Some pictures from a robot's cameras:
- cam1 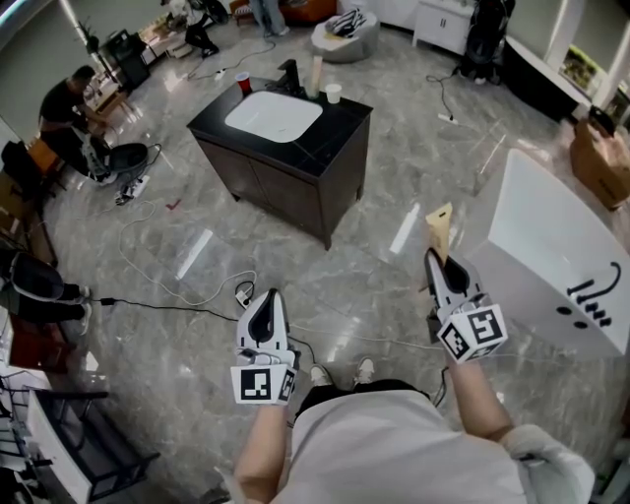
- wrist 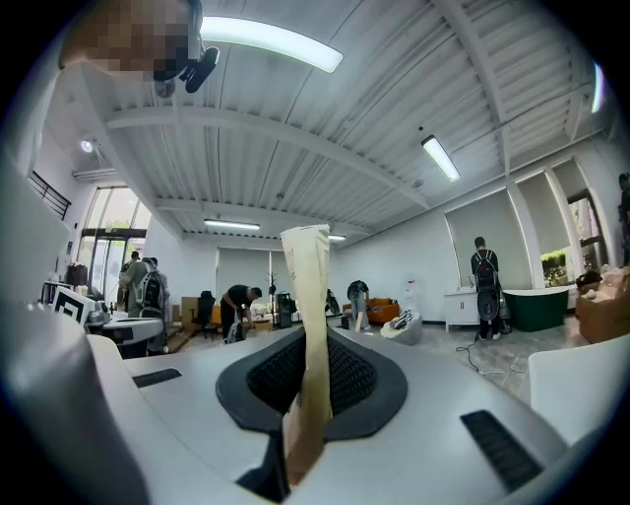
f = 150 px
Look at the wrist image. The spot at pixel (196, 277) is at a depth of 12 feet.
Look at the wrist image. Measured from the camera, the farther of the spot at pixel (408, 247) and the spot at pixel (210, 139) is the spot at pixel (408, 247).
